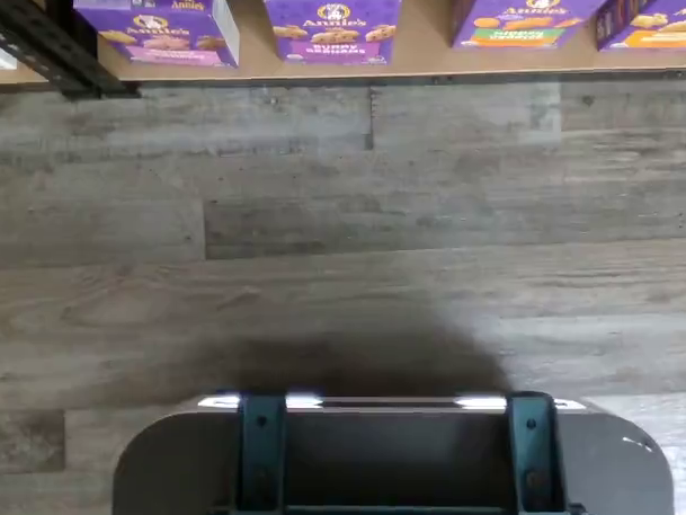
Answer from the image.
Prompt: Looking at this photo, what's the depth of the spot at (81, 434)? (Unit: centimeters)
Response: Around 93.7 cm.

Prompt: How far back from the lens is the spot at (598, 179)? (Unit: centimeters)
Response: Depth: 95.0 cm.

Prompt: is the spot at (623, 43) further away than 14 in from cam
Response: Yes.

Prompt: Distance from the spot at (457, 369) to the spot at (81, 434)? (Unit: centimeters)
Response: That's roughly 52.4 cm.

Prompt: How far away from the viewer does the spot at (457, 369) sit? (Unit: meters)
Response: 0.935 m, roughly.

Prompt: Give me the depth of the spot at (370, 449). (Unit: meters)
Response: I'd estimate 0.612 m.

